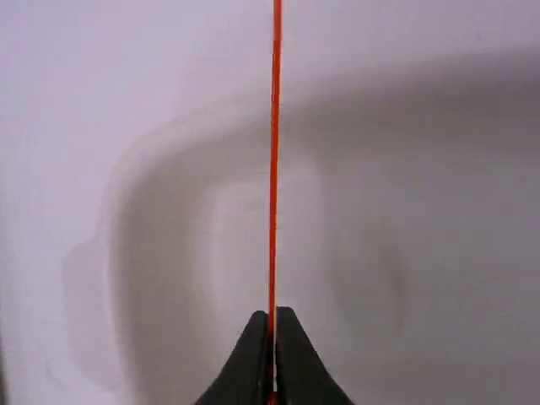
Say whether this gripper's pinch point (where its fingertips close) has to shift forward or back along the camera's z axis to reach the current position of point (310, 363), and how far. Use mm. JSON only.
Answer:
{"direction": "back", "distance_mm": 32}

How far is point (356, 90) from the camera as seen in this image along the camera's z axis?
13.1 centimetres

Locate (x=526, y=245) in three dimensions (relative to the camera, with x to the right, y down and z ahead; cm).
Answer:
(8.9, 1.3, 11.4)

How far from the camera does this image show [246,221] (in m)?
0.153

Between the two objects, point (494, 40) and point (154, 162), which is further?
point (154, 162)

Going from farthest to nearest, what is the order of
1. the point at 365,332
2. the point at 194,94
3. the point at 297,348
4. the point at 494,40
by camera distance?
the point at 194,94
the point at 365,332
the point at 494,40
the point at 297,348

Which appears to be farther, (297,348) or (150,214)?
(150,214)

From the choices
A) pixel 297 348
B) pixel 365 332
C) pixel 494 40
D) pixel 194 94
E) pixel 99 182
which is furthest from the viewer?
pixel 99 182

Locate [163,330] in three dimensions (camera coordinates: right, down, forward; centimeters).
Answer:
(-4.9, 5.6, 14.9)

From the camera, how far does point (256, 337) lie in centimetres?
7.4

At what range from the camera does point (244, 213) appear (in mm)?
153

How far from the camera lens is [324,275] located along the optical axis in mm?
141

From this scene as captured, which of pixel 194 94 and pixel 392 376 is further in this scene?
pixel 194 94

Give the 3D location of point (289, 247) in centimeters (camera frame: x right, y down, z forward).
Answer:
(0.8, 1.8, 14.6)

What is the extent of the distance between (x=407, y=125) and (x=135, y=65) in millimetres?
137

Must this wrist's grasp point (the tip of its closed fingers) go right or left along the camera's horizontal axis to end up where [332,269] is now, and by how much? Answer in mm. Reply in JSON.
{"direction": "right", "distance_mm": 25}

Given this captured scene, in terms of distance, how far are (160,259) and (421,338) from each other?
0.113m

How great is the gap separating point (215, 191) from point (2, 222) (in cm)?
16.7

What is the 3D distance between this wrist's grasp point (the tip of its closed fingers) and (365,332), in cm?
5.9

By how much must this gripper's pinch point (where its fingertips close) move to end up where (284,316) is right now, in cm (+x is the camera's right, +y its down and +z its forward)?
(0.3, -0.7, -1.1)

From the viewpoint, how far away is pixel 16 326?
0.732ft

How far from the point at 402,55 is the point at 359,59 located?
0.051ft

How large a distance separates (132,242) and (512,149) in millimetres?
146

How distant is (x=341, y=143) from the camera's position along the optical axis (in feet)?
0.441

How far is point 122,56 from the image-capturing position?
0.567ft

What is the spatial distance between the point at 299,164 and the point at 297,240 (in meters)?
0.033

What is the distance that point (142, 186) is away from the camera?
0.175 metres
